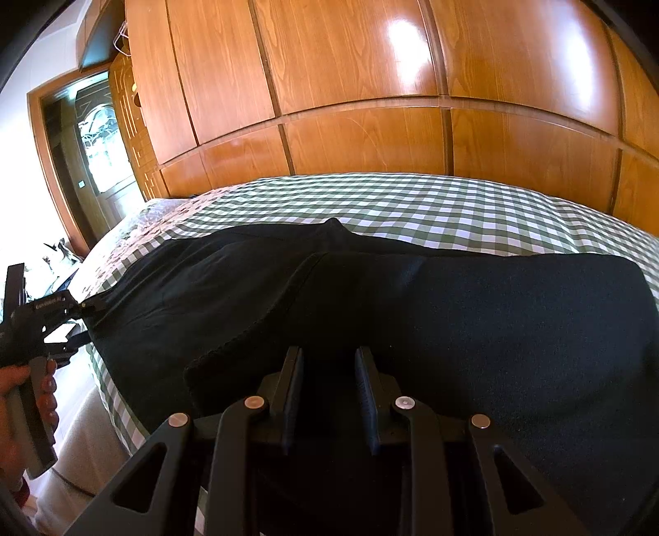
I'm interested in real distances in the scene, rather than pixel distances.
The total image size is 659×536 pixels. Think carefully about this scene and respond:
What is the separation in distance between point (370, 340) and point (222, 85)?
773 mm

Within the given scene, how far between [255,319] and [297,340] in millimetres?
43

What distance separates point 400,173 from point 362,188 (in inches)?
4.18

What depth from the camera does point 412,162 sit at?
1.480 feet

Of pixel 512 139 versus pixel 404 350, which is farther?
pixel 512 139

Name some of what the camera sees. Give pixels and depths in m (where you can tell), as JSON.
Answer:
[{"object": "door", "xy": [95, 153]}, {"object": "wooden panelled wardrobe", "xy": [371, 83], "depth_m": 0.376}, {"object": "green-checked sheet", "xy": [412, 198], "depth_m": 0.327}]

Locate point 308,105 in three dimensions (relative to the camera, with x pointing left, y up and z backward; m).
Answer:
(0.040, 0.409, -0.469)

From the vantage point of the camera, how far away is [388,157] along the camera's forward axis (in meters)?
0.472

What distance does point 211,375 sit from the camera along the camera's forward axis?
0.131 m

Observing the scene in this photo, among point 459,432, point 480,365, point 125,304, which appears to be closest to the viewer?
point 459,432

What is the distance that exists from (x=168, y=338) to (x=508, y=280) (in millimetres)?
249

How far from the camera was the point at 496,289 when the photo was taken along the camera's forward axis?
0.129 metres

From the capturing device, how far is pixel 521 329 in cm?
11.0

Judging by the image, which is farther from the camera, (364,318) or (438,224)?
(438,224)

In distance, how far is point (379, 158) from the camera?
0.482 m

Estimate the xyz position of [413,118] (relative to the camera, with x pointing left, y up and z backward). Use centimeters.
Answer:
(-17.0, 32.4, -38.9)

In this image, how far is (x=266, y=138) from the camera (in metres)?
0.579

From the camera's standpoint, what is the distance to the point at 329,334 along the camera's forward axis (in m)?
0.141
